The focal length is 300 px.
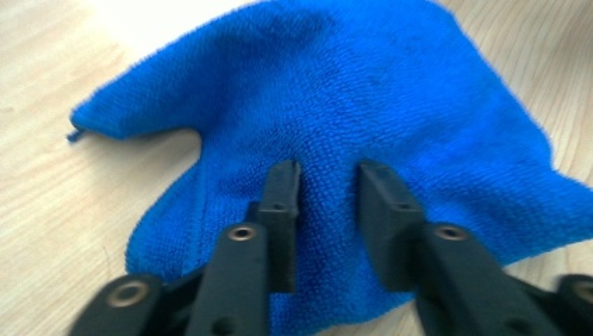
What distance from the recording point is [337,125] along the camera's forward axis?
98 millimetres

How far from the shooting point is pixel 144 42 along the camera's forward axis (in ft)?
0.682

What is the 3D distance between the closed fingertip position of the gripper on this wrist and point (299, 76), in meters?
0.043

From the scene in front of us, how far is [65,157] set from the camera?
6.24 inches

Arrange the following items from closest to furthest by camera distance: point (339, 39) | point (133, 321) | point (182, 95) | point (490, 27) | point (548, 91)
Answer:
point (133, 321) → point (339, 39) → point (182, 95) → point (548, 91) → point (490, 27)

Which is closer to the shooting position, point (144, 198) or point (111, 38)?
point (144, 198)

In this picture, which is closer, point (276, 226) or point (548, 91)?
point (276, 226)

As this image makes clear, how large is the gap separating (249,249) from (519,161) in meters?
0.097

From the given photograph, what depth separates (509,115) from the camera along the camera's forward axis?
133 mm

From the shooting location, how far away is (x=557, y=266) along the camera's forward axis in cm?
11.7

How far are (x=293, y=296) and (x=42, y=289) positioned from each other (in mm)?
109

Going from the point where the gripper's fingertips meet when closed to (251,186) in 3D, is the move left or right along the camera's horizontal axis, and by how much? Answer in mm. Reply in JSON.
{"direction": "left", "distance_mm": 25}

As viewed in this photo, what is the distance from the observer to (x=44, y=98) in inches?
7.22

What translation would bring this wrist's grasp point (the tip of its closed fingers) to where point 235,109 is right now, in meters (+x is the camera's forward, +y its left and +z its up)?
(0.022, 0.037, 0.033)

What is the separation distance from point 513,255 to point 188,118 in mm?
145

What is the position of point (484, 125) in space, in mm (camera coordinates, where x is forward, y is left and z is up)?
(125, -78, 18)

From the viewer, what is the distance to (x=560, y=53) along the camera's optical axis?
0.590 ft

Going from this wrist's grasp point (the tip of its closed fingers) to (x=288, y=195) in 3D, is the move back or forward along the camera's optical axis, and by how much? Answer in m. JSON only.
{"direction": "back", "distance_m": 0.035}

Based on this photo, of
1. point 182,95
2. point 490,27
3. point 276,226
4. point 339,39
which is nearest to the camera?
point 276,226

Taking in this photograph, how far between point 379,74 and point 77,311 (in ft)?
0.482

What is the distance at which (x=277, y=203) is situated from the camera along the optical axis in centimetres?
7.5

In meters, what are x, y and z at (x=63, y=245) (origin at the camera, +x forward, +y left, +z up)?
(0.132, 0.103, -0.034)

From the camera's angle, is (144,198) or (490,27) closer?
(144,198)

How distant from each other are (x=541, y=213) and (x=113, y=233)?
161 millimetres

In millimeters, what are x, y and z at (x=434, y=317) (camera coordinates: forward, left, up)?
(63, -29, -31)

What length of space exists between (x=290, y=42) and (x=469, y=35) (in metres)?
0.138

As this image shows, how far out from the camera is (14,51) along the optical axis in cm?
21.1
